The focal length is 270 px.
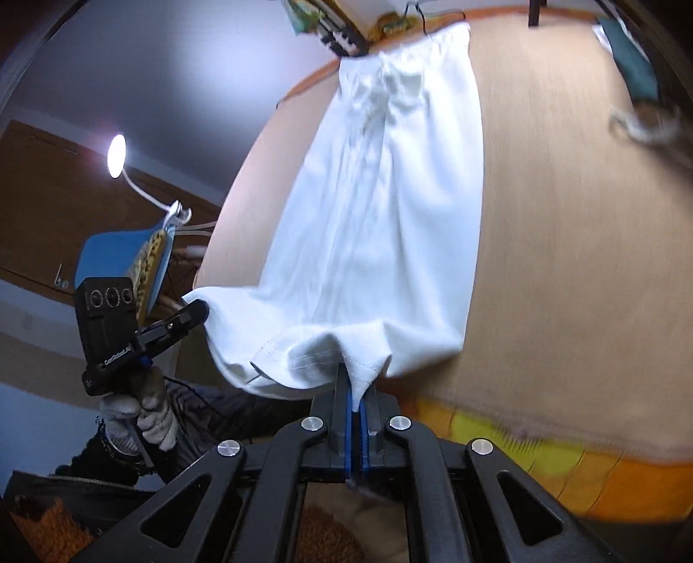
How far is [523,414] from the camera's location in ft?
0.318

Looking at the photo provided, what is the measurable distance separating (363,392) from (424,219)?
11.8 centimetres

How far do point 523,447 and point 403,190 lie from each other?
0.586 feet

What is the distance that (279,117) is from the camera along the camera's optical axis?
49.7 cm

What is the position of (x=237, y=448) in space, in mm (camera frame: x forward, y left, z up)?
(64, 32, -44)

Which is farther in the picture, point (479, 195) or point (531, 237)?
point (479, 195)

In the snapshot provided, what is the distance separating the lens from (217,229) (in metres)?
0.483

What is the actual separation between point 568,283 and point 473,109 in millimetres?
169

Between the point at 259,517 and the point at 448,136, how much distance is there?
24.4 centimetres

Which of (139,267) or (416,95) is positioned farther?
(139,267)

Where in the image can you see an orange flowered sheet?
(562,468)

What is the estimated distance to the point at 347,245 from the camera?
201mm

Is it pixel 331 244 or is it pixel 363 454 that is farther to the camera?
pixel 331 244

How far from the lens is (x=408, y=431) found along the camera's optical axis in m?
0.073

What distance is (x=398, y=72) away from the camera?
8.47 inches

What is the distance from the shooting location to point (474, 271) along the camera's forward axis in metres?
0.142

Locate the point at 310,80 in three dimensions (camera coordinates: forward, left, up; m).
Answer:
(0.484, 0.090, 0.524)

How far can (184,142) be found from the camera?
0.956 metres
